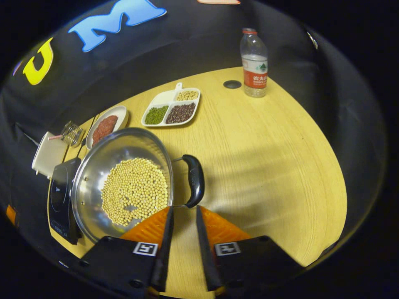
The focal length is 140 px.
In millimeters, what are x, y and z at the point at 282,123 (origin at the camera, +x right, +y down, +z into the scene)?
(184, -66, 248)

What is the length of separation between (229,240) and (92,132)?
1.863 feet

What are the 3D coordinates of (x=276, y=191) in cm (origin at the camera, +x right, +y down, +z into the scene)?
(12.8, 7.7, 18.3)

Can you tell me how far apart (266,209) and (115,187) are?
0.309 meters

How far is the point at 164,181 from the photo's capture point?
0.235m

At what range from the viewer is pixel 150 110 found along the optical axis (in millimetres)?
362

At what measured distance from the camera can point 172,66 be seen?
41.5cm

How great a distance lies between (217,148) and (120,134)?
21.0 cm

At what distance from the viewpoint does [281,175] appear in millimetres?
195

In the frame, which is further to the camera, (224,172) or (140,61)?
(140,61)

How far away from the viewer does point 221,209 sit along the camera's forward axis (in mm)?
191

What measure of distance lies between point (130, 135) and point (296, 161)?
0.332m

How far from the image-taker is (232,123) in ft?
0.916

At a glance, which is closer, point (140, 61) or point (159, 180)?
point (159, 180)

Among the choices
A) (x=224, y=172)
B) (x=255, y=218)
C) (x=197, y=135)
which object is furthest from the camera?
(x=197, y=135)

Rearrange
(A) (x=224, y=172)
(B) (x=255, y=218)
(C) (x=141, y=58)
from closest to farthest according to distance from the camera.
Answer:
(B) (x=255, y=218) → (A) (x=224, y=172) → (C) (x=141, y=58)

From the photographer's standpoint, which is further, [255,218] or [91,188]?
[91,188]

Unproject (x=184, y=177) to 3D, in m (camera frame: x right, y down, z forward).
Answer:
(-0.025, 0.059, 0.236)

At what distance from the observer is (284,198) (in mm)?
172

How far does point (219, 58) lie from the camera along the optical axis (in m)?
0.402

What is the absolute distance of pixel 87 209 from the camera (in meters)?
0.193

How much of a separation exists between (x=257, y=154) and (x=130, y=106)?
472 mm

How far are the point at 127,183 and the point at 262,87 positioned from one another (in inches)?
16.19
